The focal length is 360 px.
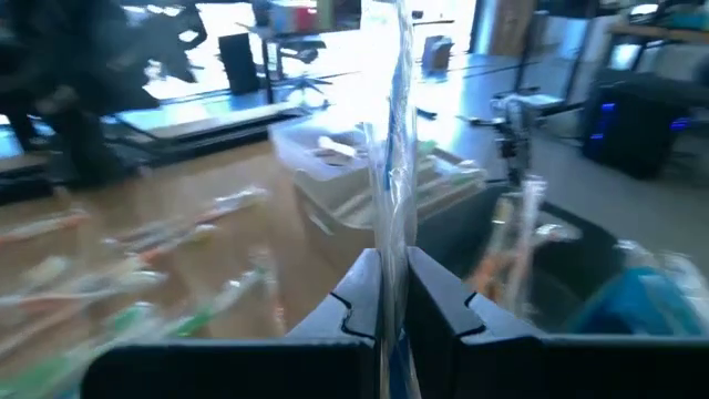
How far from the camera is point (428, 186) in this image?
42.8 centimetres

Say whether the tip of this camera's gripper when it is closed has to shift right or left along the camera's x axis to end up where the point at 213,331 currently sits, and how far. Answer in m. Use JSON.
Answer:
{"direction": "left", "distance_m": 0.143}

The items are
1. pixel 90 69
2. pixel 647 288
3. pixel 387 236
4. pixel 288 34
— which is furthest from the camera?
pixel 288 34

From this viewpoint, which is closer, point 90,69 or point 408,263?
point 408,263

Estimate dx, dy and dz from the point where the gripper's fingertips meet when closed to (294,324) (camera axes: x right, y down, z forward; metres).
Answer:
(-0.073, 0.095, 0.222)

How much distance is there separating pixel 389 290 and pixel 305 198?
0.993 ft

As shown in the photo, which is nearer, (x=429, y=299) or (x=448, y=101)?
(x=429, y=299)

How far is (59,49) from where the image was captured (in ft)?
1.082

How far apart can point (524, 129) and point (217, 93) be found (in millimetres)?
2705

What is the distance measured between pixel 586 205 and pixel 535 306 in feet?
6.643

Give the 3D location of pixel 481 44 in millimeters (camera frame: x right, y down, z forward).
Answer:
(1639, -2131, 4915)

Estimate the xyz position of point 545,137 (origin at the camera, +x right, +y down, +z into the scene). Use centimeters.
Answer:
(146.0, -49.6, 284.9)

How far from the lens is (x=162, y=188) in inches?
20.74

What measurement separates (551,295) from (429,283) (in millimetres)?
335

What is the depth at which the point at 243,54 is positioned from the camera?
122.53 inches

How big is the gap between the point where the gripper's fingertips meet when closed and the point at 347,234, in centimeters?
22.3

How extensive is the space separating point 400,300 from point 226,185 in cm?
49.7

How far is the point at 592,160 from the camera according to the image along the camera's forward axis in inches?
99.55

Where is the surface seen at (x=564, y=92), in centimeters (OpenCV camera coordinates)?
(174.8, -93.1, 308.8)

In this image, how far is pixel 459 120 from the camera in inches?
120.13

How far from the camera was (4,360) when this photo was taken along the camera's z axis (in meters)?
0.294

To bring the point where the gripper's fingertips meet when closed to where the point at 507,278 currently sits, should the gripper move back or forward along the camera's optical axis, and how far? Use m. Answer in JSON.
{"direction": "forward", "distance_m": 0.212}

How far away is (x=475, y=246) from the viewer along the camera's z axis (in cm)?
40.9

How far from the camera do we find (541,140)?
2.826m

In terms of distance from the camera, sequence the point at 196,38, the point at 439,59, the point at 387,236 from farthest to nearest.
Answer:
the point at 439,59
the point at 196,38
the point at 387,236

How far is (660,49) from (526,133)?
2090mm
